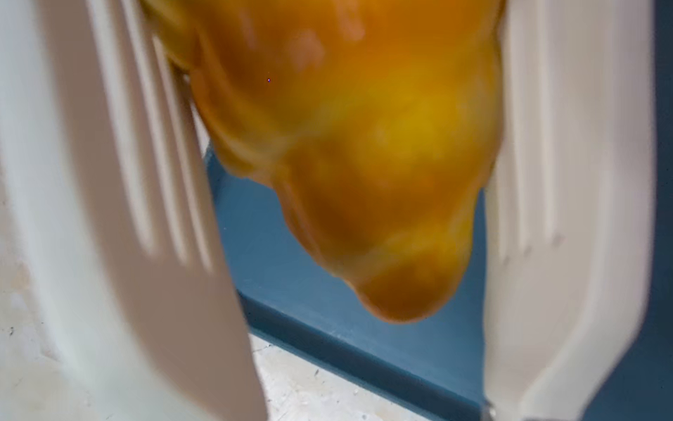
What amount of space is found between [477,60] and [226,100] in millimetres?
36

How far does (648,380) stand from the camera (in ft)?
0.532

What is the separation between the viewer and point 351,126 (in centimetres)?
7.0

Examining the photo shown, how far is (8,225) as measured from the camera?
10.38 inches

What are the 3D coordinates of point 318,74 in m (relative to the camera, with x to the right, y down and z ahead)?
(-0.002, -0.016, 0.067)

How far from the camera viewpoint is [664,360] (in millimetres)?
161

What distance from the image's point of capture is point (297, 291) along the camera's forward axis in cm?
21.0

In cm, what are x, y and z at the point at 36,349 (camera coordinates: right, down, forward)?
(-14.9, 6.7, 25.2)

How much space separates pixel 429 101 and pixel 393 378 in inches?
5.80

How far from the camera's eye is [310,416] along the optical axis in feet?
0.673

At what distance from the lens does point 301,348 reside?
0.201 metres

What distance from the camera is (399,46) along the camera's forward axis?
66 millimetres

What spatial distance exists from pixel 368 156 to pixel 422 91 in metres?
0.011

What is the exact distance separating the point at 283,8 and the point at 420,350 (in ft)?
0.505

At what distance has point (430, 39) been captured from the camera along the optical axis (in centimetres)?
6.7

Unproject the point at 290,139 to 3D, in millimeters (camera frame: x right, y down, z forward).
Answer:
(-6, -9, 73)
